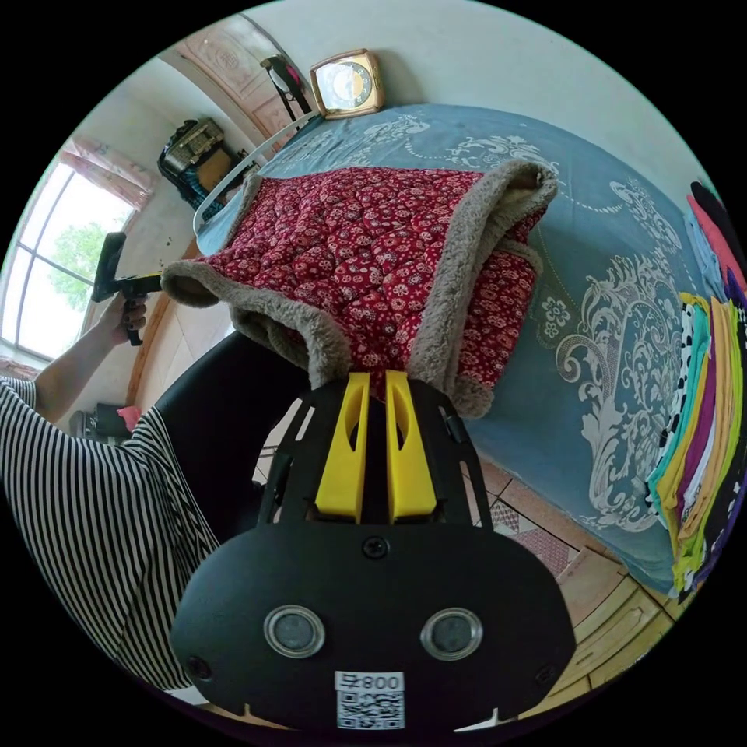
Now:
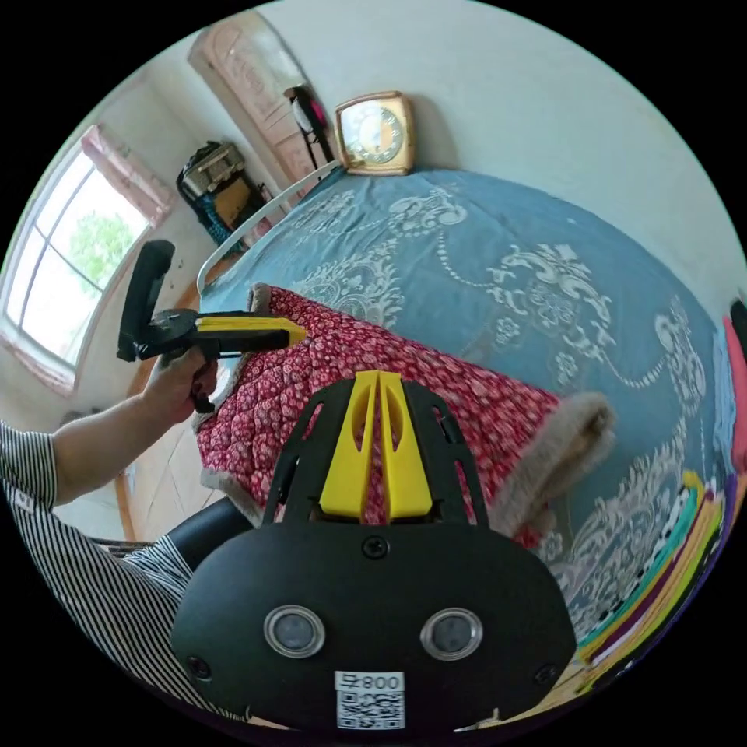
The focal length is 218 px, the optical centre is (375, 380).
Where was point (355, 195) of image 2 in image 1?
[334, 131]
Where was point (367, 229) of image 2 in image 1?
[345, 147]
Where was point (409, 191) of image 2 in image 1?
[381, 120]
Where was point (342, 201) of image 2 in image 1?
[322, 138]
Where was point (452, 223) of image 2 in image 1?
[417, 132]
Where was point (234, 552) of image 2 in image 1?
on the gripper
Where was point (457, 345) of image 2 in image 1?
hidden
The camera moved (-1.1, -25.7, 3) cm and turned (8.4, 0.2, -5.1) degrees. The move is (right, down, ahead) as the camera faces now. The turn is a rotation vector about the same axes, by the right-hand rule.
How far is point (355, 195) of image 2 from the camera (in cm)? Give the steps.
Match in image 1: (334, 131)
Lens distortion: too large to triangulate
Estimated depth ~ 63.5 cm
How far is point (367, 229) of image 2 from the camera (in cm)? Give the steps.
Match in image 1: (345, 147)
Lens distortion: too large to triangulate
Estimated depth ~ 52.7 cm
